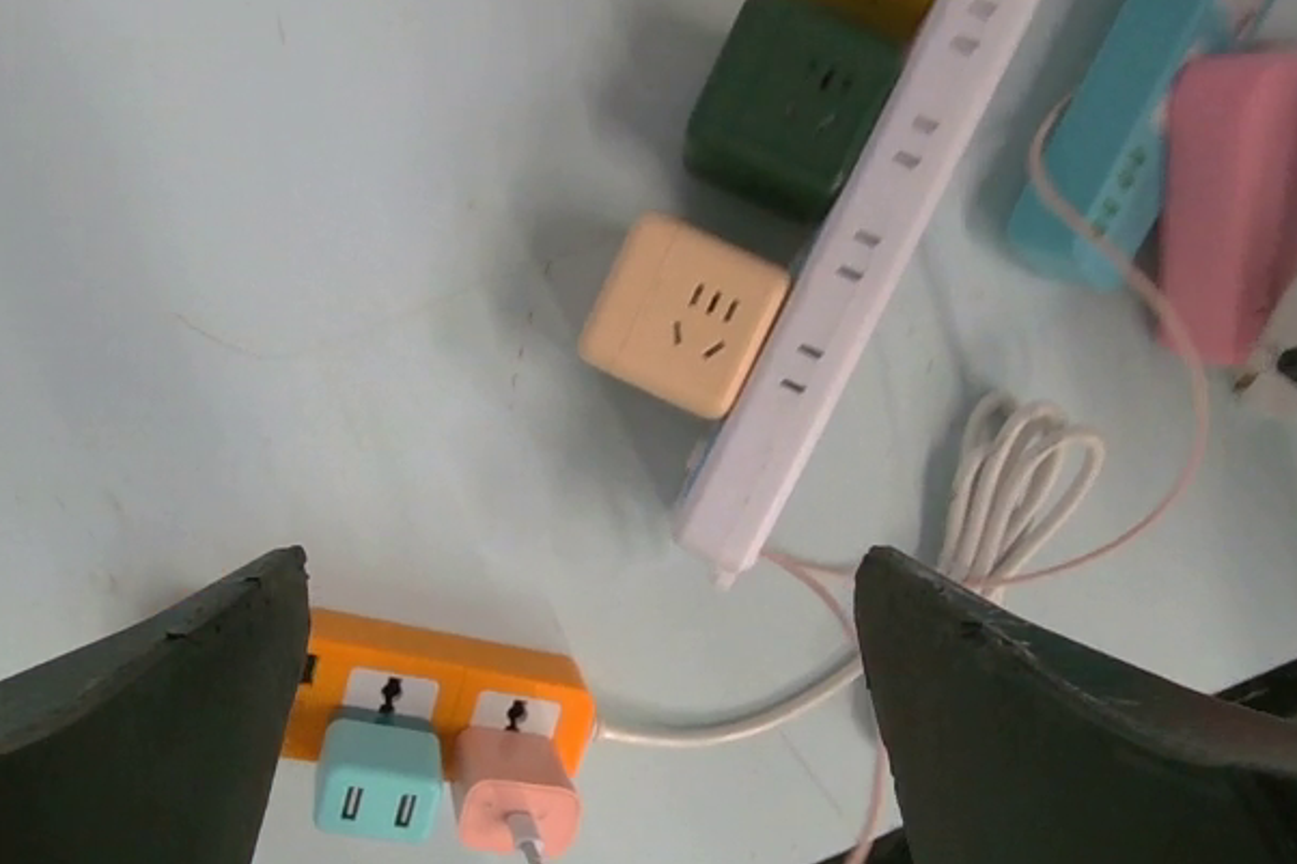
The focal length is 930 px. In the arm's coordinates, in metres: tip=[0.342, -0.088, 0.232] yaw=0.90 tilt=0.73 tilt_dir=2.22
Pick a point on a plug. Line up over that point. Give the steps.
Plug: pixel (511, 778)
Spot straight below the gripper: (464, 404)
Gap right in the image ~ 0.007 m
Gap up in the image ~ -0.125 m
Image right, in the arm's axes = (cos(yaw), sin(yaw)) = (cos(0.90), sin(0.90)) = (0.622, 0.783)
Image up, in the arm's axes = (-sin(yaw), cos(yaw)) = (-0.783, 0.622)
Move = gap right * image right + gap up * image up = 0.007 * (0.622, 0.783) + (-0.125) * (-0.783, 0.622) = (0.102, -0.072) m
Goal = tip + move = (0.342, -0.088) + (0.102, -0.072) = (0.444, -0.160) m
Length of the move = sqrt(0.102**2 + (-0.072)**2) = 0.125 m
Lined up to begin with (within 0.02 m)? 0.125 >= 0.02, so no
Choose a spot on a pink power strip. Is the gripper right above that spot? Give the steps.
Pink power strip: pixel (1278, 115)
Spot straight below the gripper: (464, 404)
Gap right in the image ~ 0.322 m
Gap up in the image ~ 0.111 m
Image right, in the arm's axes = (cos(yaw), sin(yaw)) = (cos(0.90), sin(0.90)) = (0.622, 0.783)
Image up, in the arm's axes = (-sin(yaw), cos(yaw)) = (-0.783, 0.622)
Move = gap right * image right + gap up * image up = 0.322 * (0.622, 0.783) + 0.111 * (-0.783, 0.622) = (0.113, 0.321) m
Goal = tip + move = (0.342, -0.088) + (0.113, 0.321) = (0.455, 0.233) m
Length of the move = sqrt(0.113**2 + 0.321**2) = 0.340 m
Lined up (within 0.02 m)? 0.340 >= 0.02, so no
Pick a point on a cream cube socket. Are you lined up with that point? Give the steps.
Cream cube socket: pixel (688, 300)
Spot straight below the gripper: (464, 404)
Gap right in the image ~ 0.073 m
Gap up in the image ~ 0.040 m
Image right, in the arm's axes = (cos(yaw), sin(yaw)) = (cos(0.90), sin(0.90)) = (0.622, 0.783)
Image up, in the arm's axes = (-sin(yaw), cos(yaw)) = (-0.783, 0.622)
Move = gap right * image right + gap up * image up = 0.073 * (0.622, 0.783) + 0.040 * (-0.783, 0.622) = (0.014, 0.082) m
Goal = tip + move = (0.342, -0.088) + (0.014, 0.082) = (0.356, -0.006) m
Length of the move = sqrt(0.014**2 + 0.082**2) = 0.083 m
Lined up (within 0.02 m)? 0.083 >= 0.02, so no
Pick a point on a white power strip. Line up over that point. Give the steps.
White power strip: pixel (974, 29)
Spot straight below the gripper: (464, 404)
Gap right in the image ~ 0.166 m
Gap up in the image ~ 0.129 m
Image right, in the arm's axes = (cos(yaw), sin(yaw)) = (cos(0.90), sin(0.90)) = (0.622, 0.783)
Image up, in the arm's axes = (-sin(yaw), cos(yaw)) = (-0.783, 0.622)
Move = gap right * image right + gap up * image up = 0.166 * (0.622, 0.783) + 0.129 * (-0.783, 0.622) = (0.002, 0.210) m
Goal = tip + move = (0.342, -0.088) + (0.002, 0.210) = (0.344, 0.122) m
Length of the move = sqrt(0.002**2 + 0.210**2) = 0.210 m
Lined up to begin with (within 0.02 m)? 0.210 >= 0.02, so no
